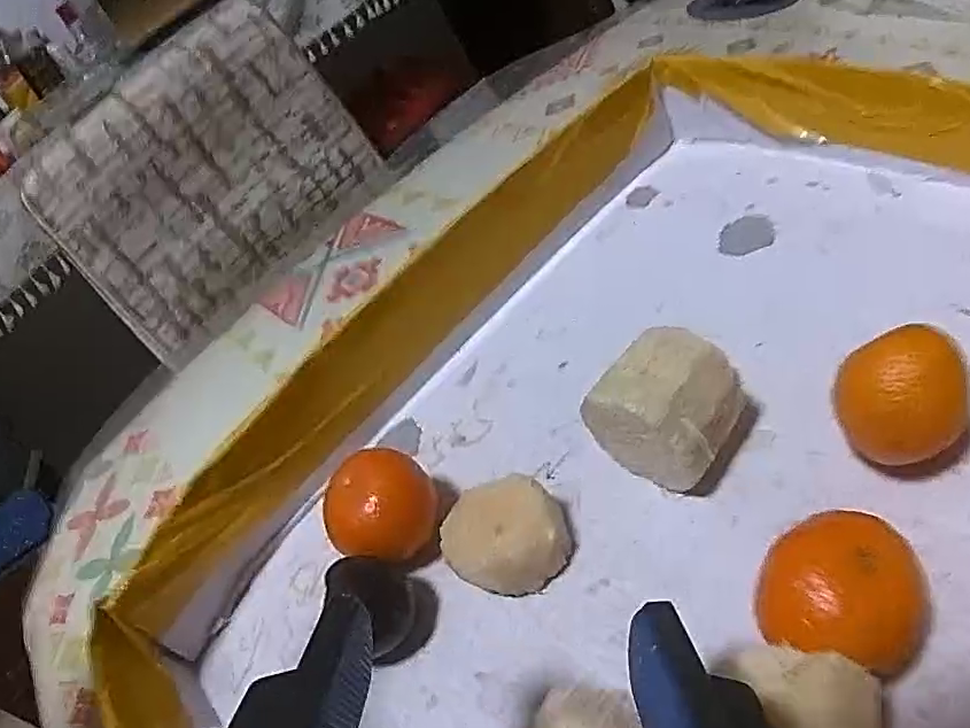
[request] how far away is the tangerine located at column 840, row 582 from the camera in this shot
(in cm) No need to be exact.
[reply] 12 centimetres
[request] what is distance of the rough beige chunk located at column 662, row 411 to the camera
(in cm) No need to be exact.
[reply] 16 centimetres
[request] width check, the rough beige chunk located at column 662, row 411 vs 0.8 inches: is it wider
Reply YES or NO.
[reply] YES
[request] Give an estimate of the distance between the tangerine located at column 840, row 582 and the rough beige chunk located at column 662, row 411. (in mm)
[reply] 62 millimetres
